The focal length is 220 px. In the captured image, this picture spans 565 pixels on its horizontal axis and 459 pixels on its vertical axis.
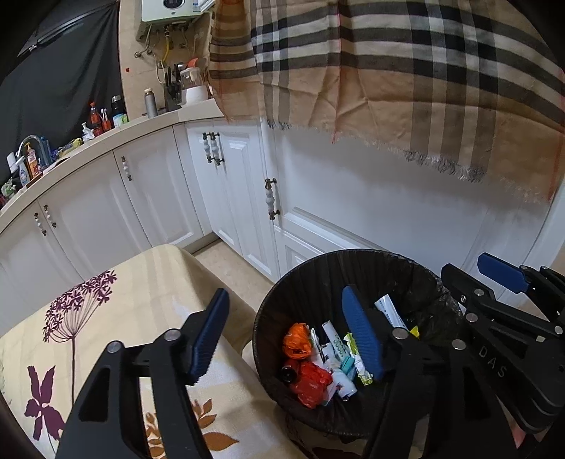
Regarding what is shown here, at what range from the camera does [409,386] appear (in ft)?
0.16

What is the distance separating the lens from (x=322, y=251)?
1.774 feet

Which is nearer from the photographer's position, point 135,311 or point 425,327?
point 135,311

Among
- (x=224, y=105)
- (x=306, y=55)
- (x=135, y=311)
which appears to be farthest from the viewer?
(x=224, y=105)

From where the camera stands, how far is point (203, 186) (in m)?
0.98

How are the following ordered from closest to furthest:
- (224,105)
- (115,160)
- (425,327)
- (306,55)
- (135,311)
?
1. (135,311)
2. (306,55)
3. (425,327)
4. (224,105)
5. (115,160)

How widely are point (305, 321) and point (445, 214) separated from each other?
11.08 inches

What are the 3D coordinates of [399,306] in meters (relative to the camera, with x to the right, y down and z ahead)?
(0.201, 0.122, 0.329)

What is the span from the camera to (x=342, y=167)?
0.37 meters

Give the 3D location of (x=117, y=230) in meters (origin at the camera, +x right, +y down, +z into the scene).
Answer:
(-0.802, -0.032, 0.801)

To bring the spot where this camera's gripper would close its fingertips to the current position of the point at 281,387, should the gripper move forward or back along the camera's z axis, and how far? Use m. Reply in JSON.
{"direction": "forward", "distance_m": 0.073}

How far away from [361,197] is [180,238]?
3.355 feet

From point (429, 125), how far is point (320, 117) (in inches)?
6.05

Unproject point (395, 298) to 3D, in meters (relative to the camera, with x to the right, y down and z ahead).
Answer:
(0.192, 0.108, 0.335)

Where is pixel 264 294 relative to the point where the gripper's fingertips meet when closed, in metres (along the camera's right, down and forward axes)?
(-0.093, 0.217, 0.794)

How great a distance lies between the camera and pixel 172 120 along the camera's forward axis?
2.520 feet

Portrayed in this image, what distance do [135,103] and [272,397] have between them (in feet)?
5.29

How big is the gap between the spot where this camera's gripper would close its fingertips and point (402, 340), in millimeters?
76

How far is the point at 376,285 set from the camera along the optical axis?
344 millimetres

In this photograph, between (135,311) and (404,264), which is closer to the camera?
(135,311)

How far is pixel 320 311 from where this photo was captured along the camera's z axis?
1.101 ft

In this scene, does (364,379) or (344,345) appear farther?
(344,345)

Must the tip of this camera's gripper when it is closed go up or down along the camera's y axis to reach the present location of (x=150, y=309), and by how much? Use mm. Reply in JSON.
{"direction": "down", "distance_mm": 39}

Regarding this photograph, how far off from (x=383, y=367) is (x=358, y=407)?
0.25 metres

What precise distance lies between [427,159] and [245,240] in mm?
769

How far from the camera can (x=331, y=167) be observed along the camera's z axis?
392mm

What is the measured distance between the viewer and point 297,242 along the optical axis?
0.60 meters
